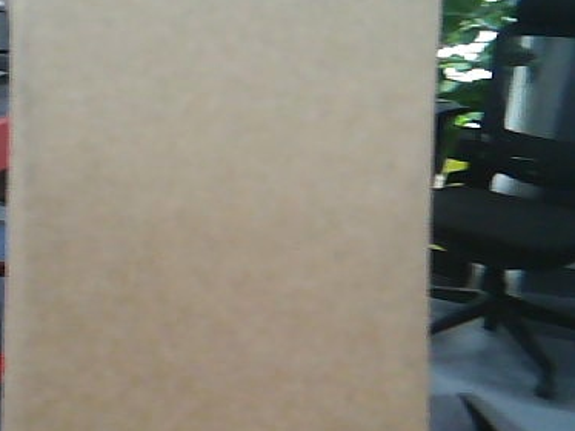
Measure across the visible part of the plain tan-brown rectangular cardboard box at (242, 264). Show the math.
Physical size ≈ 4.5 cm
Edges: (8, 261), (426, 268)
Size in pixels = √((426 - 8)² + (268 - 261)²) = 418 px
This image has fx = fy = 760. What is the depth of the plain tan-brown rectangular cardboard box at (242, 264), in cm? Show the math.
Distance from the camera = focal length · physical size / size in pixels = 760 · 4.5 / 418 = 8.2 cm
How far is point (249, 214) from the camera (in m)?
0.081
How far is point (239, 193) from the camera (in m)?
0.081
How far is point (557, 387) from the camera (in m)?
1.918
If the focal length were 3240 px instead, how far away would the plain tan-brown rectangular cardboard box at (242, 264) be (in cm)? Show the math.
Distance from the camera = focal length · physical size / size in pixels = 3240 · 4.5 / 418 = 34.9 cm
